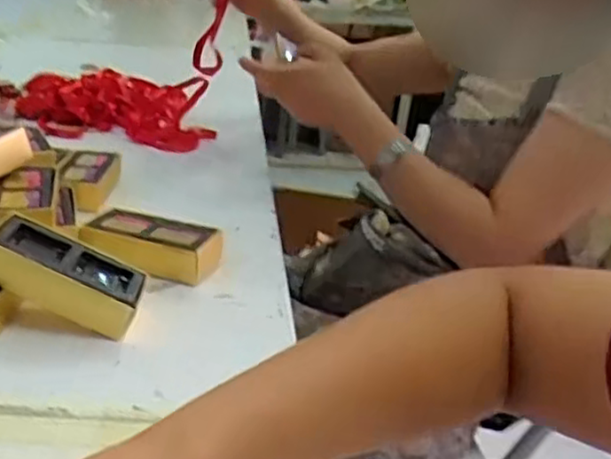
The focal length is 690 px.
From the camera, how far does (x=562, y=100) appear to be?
778mm

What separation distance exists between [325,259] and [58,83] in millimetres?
511

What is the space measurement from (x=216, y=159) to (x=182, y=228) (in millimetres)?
308

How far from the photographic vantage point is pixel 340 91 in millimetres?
817

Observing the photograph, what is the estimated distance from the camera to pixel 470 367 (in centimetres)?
31.5

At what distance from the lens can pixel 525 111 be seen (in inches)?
32.11

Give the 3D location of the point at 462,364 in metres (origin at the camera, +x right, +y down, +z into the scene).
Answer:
(0.067, 0.058, 0.314)

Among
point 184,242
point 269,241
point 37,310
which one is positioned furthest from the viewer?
point 269,241

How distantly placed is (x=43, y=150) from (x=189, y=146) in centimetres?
29.6

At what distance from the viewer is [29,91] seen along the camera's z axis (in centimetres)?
107.7

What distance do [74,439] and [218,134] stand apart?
2.116 ft

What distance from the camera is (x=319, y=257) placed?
98.7 cm

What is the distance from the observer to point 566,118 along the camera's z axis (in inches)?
29.45

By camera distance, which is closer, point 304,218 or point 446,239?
point 446,239

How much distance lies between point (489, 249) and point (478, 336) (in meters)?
0.45

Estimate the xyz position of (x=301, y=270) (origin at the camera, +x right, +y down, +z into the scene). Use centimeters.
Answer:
(-0.7, 5.7, 98.4)

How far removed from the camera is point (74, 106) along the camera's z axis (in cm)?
99.9

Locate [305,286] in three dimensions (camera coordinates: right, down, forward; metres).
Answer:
(-0.002, 0.075, 0.929)

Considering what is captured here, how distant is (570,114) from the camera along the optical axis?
777 mm

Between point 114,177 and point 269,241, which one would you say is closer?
point 269,241

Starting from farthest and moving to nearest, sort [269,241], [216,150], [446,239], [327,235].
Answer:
1. [327,235]
2. [216,150]
3. [446,239]
4. [269,241]

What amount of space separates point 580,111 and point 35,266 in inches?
22.23

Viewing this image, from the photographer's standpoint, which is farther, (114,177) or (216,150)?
(216,150)
